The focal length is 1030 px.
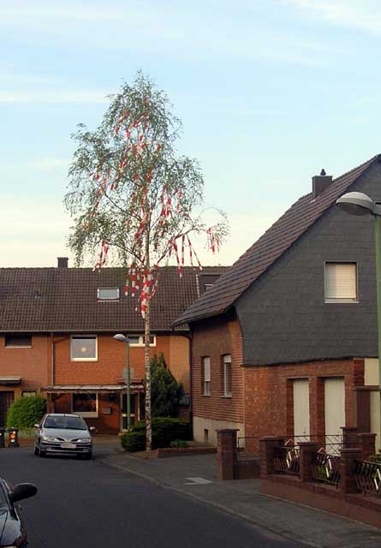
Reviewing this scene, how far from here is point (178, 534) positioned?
47.9 feet

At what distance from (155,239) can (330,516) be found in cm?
1782

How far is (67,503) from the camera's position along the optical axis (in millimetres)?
18953

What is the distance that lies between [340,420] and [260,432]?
210 inches

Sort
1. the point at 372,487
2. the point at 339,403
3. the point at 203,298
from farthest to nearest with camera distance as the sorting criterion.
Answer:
the point at 203,298
the point at 339,403
the point at 372,487

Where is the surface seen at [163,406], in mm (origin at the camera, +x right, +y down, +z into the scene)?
(-1172, 5843, 45562)

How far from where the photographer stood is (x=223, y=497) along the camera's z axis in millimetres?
20188

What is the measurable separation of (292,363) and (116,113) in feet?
35.8

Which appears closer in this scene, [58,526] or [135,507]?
[58,526]

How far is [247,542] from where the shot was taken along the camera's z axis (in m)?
14.0

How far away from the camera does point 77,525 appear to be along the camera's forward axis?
51.1 ft

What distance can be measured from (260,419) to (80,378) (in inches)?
911

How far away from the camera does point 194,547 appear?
13383 mm

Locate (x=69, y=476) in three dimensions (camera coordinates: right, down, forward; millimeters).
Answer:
(-3002, 5036, 25656)

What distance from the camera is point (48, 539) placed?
14.0 meters

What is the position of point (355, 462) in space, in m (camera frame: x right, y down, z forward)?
(2.58, 2.94, 16.08)

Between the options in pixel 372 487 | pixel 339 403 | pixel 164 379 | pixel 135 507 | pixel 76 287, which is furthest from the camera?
pixel 76 287

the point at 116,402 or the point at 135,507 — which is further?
the point at 116,402

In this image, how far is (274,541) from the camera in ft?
46.3

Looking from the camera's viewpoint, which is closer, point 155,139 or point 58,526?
point 58,526

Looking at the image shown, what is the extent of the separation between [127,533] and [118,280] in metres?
21.3

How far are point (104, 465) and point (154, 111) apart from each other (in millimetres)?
11410

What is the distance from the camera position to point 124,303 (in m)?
53.3
